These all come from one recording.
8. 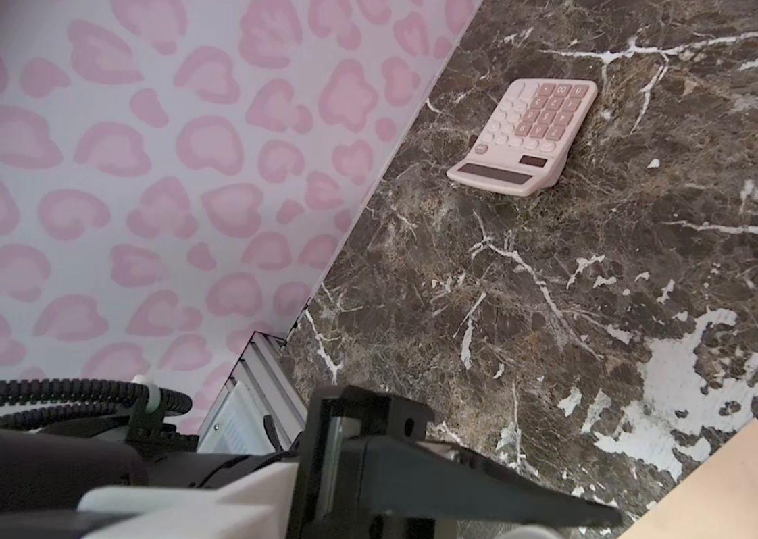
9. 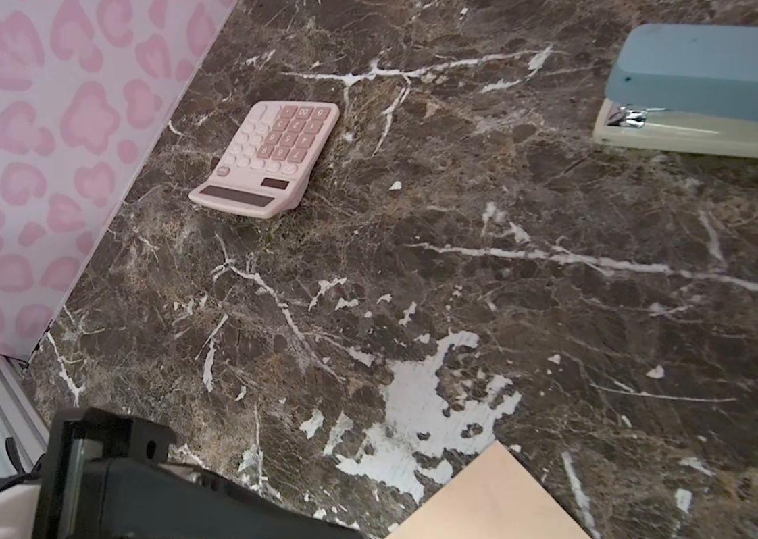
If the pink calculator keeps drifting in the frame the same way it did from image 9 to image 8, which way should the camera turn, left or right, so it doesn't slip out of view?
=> right
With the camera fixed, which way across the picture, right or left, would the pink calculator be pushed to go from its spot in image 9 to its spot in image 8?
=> right
